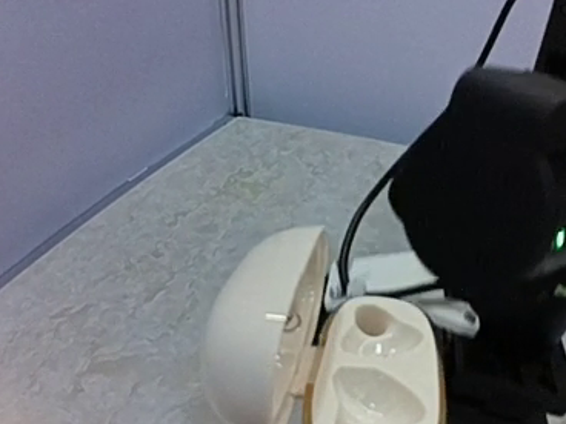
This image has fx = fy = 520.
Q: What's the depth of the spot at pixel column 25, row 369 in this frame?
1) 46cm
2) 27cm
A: 1
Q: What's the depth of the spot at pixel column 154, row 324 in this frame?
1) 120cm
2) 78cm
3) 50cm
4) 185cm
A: 3
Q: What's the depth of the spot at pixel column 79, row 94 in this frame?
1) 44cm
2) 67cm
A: 2
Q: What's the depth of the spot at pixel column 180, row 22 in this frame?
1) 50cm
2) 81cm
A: 2
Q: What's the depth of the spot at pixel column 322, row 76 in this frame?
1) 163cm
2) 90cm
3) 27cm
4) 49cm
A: 2
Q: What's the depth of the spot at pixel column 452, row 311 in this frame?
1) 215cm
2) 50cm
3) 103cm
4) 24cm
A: 4
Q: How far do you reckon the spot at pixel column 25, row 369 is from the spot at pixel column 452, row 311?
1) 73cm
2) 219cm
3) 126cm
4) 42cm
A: 4
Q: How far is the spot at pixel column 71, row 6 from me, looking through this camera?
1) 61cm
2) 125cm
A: 1
